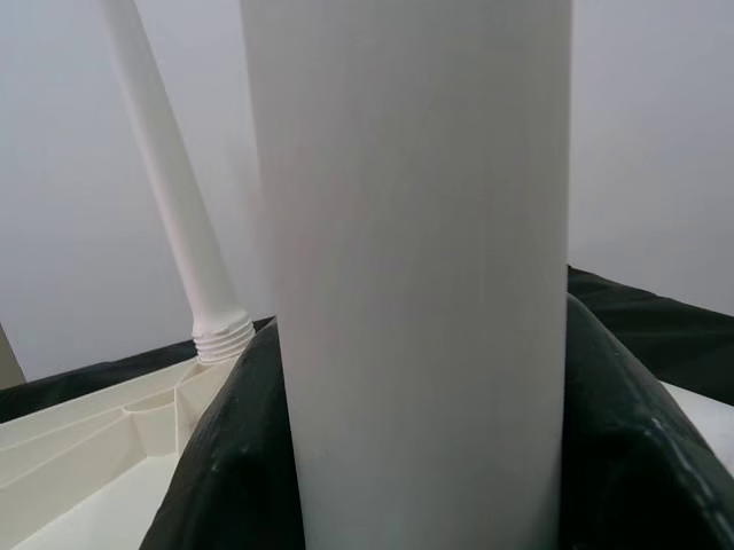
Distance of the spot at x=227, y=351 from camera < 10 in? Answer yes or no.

No.

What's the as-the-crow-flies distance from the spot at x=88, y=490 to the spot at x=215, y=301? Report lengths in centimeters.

~14.0 cm

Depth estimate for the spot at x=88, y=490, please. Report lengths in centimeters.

26.8 cm, roughly.

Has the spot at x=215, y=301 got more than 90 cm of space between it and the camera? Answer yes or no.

No.

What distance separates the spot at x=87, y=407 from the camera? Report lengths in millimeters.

That's 327 mm.

